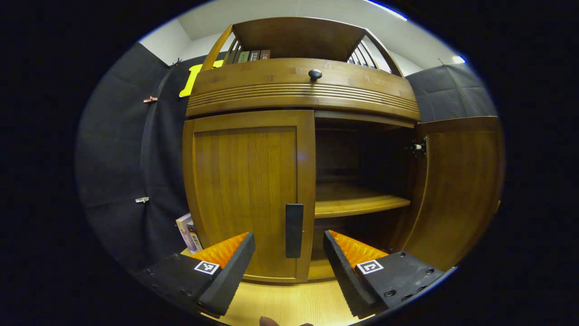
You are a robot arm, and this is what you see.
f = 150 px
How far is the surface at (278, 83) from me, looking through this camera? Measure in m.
Maybe 0.243 metres.
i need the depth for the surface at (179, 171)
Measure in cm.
Somewhere near 66.0 centimetres.
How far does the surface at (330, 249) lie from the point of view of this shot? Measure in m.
Around 0.111 metres.
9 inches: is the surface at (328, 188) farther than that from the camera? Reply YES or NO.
YES
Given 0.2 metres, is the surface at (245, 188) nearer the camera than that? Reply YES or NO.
NO
